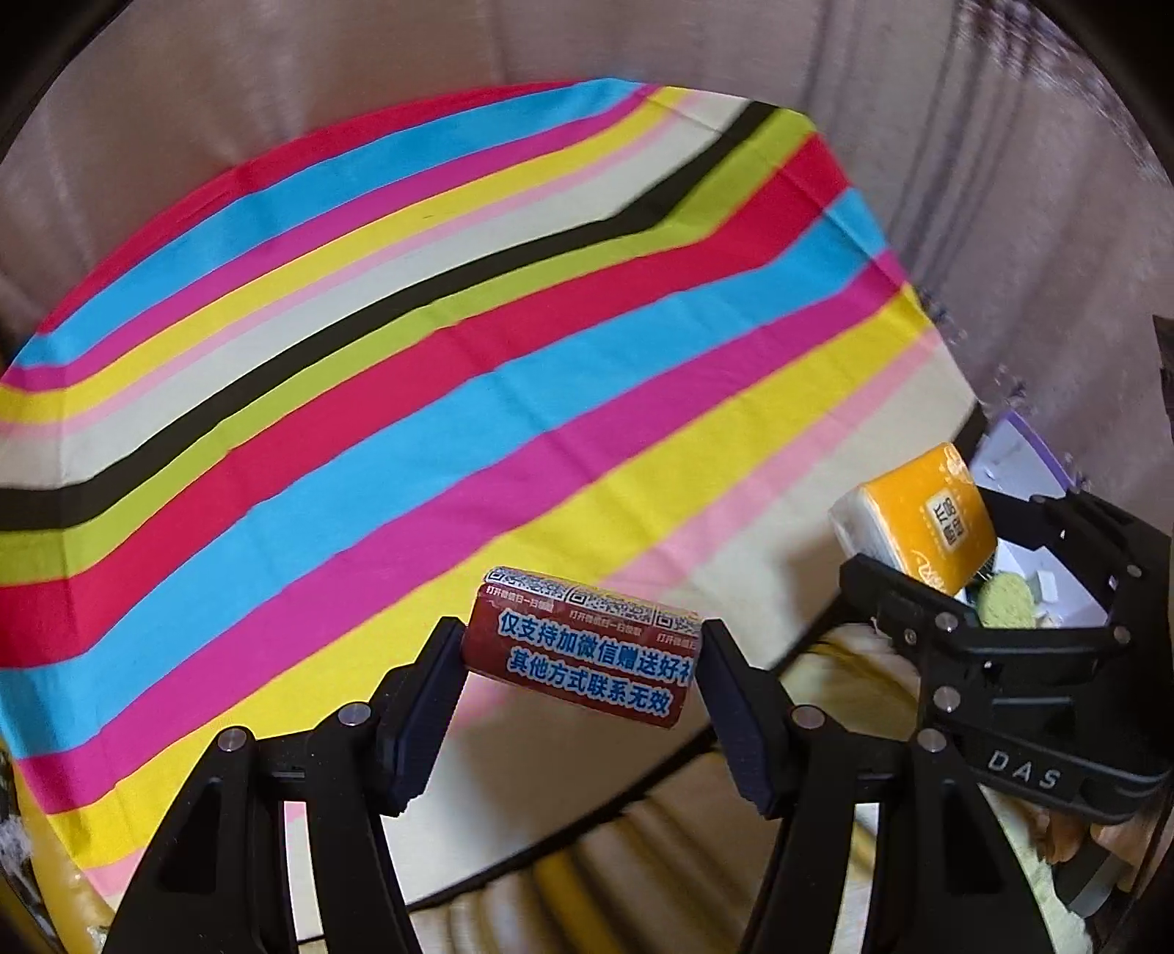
The dark red tissue pack located at x=582, y=646 appears at a camera distance of 10.5 cm.
To grasp the dark red tissue pack located at x=582, y=646, the gripper must open about 2.9 cm.
Of the orange pack located at x=920, y=529 and the striped cloth, the one with the larger depth is the striped cloth.
Straight-line distance, the striped cloth located at x=412, y=366 to the dark red tissue pack located at x=582, y=646: 24.7 cm.
